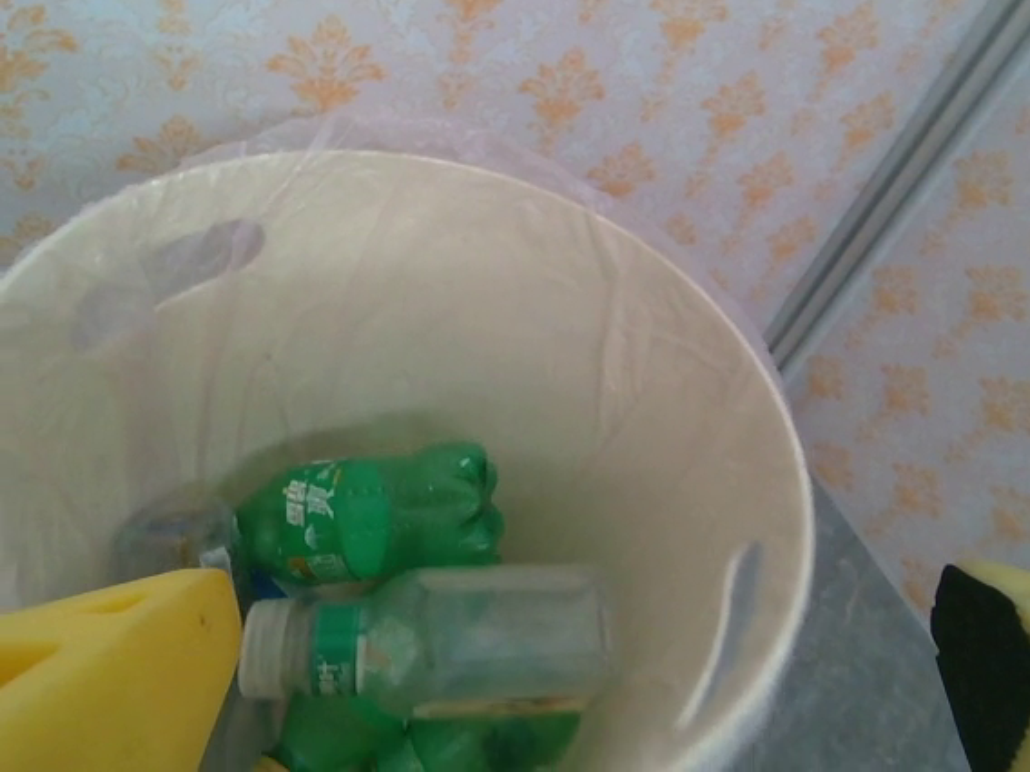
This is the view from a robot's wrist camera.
### Let me know whether the green bottle at [352, 519] exceeds 0.93 in in width. True or false?
true

### Depth estimate for the green bottle at [352, 519], please. (Unit: inches)
13.4 in

### how long is the thing, the green bottle at [352, 519]
(Unit: inches)
4.7 in

### Give the 3D distance separating the green bottle at [352, 519] and the bin at [323, 292]. (Unit: inches)
4.3 in

